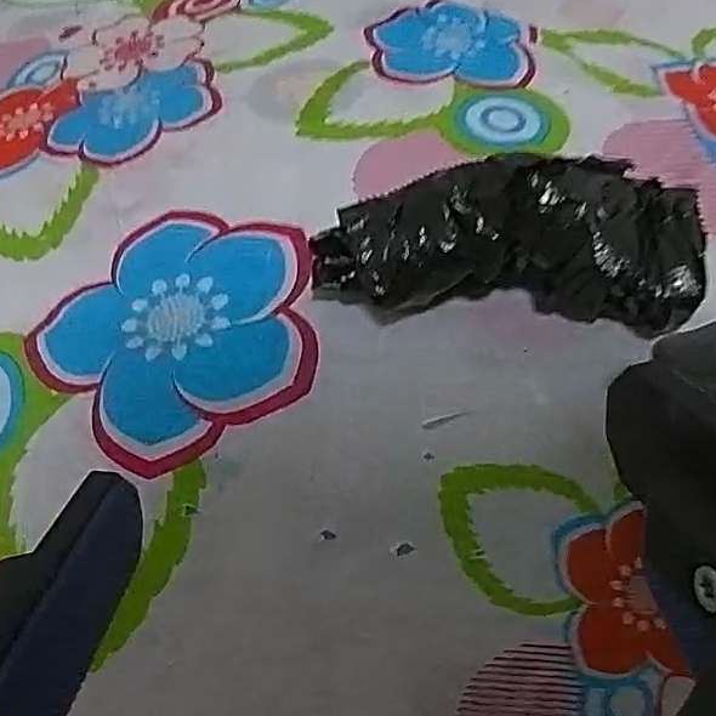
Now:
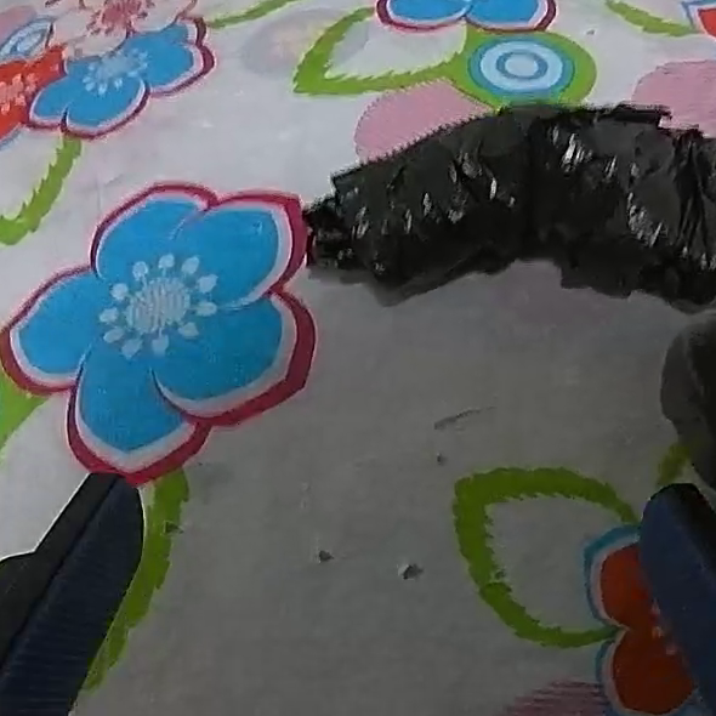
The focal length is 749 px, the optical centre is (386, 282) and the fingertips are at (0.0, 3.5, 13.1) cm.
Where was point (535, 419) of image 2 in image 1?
[511, 423]
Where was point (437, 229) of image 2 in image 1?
[430, 258]
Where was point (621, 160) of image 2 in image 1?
[590, 204]
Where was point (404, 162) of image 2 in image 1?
[400, 200]
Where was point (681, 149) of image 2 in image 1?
[641, 197]
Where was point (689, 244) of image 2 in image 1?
[646, 277]
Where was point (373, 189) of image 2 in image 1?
[375, 222]
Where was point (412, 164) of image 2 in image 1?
[407, 202]
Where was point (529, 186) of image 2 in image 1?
[511, 224]
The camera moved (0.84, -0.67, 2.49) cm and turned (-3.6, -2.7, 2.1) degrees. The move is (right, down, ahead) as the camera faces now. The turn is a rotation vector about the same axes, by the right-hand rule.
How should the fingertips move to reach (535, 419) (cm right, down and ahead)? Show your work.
In image 1: (511, 423)
Lens distortion: small
With the camera's turn undone = (511, 423) rotated by (3.6, 2.7, -2.1) degrees = (550, 371)
Shift in y = 371 − 419 = -48 px
Pixels from centre = 371 − 282 = 89 px
Depth = (focal length × move down − pixels from centre × move ahead) / shift = (749 × (-0.67) − 89 × 2.49) / (-48) = (-501.83 − 221.61) / (-48) = -723.44 / (-48) = 15.1 cm
Right of the camera = (x − centre x) × depth / focal length = (535 − 386) × 15.1 / 749 = 3.0 cm
Down from the camera = (y − centre y) × depth / focal length = (419 − 282) × 15.1 / 749 = 2.8 cm
Offset = (right, down, depth) − fingertips = (3.0, 2.8, 15.1) − (0.0, 3.5, 13.1) = (3.0, -0.7, 2.0) cm
Is that point where the fingertips would close? no
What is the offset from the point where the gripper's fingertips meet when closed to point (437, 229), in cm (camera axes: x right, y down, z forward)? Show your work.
In image 1: (430, 258)
Lens distortion: small
With the camera's turn undone = (430, 258) rotated by (3.6, 2.7, -2.1) degrees = (464, 208)
Shift in x = 464 − 437 = 27 px
Pixels from centre = 464 − 386 = 78 px
Depth = (focal length × move right − pixels from centre × move ahead) / shift = (749 × 0.84 − 78 × 2.49) / 27 = (629.16 − 194.22) / 27 = 434.94 / 27 = 16.1 cm
Right of the camera = (x − centre x) × depth / focal length = (437 − 386) × 16.1 / 749 = 1.1 cm
Down from the camera = (y − centre y) × depth / focal length = (229 − 282) × 16.1 / 749 = -1.1 cm
Offset = (right, down, depth) − fingertips = (1.1, -1.1, 16.1) − (0.0, 3.5, 13.1) = (1.1, -4.6, 3.0) cm
Is that point where the fingertips would close? no
